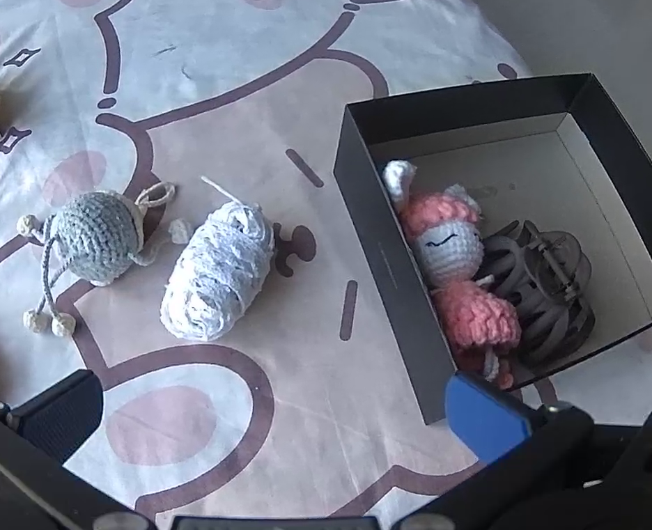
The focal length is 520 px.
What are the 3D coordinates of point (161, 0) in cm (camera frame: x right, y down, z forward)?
(-14.5, -24.2, 41.5)

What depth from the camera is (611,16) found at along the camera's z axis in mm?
771

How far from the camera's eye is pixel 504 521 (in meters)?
0.062

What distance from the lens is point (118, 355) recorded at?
11.09 inches

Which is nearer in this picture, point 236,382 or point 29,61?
point 236,382

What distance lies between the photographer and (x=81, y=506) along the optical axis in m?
0.062

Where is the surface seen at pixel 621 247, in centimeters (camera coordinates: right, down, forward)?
(22.3, -1.2, 34.7)

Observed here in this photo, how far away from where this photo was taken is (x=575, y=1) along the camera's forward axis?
76.9 cm

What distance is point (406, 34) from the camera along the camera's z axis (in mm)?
416

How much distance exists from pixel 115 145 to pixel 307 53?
0.167 metres

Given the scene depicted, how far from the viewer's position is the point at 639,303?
0.331 metres

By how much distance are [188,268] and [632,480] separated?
0.237m

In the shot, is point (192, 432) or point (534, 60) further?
point (534, 60)

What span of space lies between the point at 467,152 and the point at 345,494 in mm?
245

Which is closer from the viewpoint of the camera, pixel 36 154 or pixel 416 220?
pixel 416 220

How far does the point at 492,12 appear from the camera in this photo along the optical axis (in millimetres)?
712

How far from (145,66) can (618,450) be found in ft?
1.317

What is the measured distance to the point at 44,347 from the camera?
278mm

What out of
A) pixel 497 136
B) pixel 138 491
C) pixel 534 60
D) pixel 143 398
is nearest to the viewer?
pixel 138 491

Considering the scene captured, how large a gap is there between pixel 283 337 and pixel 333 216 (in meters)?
0.085

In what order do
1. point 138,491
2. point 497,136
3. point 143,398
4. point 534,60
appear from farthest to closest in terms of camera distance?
point 534,60 > point 497,136 > point 143,398 > point 138,491

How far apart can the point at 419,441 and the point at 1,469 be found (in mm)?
247

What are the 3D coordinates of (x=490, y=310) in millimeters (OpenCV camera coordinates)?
(84, 23, 255)
